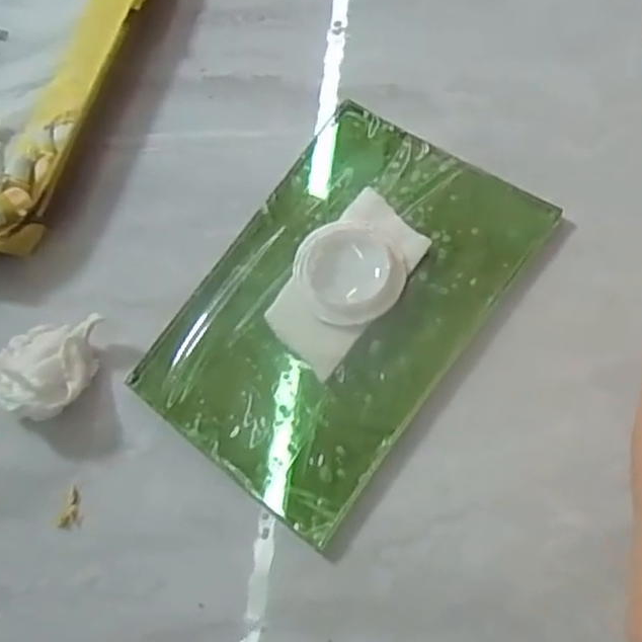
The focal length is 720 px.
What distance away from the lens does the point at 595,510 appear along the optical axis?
0.531ft

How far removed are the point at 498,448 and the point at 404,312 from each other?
1.58 inches

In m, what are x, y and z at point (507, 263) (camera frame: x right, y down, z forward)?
(0.048, -0.015, 0.182)

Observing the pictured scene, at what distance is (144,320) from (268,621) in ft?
0.270

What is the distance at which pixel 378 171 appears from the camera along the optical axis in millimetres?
197

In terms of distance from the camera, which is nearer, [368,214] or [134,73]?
[368,214]

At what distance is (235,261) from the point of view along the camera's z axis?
193 mm

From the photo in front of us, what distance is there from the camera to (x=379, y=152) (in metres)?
0.198

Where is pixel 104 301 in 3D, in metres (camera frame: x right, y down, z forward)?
(-0.059, -0.005, 0.198)

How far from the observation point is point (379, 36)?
21.9 centimetres

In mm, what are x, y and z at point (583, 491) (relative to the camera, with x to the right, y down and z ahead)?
(61, 39, 164)

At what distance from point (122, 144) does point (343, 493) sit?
0.401 ft

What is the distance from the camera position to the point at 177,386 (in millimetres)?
181

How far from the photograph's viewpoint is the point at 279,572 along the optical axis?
165 millimetres

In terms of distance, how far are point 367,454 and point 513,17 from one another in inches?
5.59

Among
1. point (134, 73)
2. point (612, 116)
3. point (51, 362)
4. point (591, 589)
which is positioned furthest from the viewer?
point (134, 73)

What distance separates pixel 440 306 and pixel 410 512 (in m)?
0.051

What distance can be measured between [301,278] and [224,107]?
0.219 feet

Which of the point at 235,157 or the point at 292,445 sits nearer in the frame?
the point at 292,445

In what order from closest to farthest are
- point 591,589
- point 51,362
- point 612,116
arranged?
point 591,589 < point 51,362 < point 612,116

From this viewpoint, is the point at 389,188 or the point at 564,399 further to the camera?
the point at 389,188

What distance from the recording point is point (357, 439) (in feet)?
0.565

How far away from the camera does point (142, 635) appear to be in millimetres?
165
